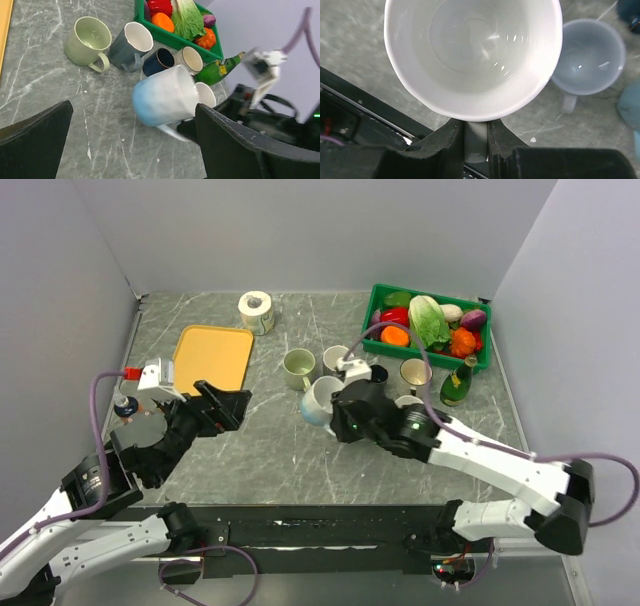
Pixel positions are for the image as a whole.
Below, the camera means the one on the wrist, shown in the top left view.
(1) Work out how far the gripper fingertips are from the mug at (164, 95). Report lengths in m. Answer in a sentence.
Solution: I'd put it at 0.179m.
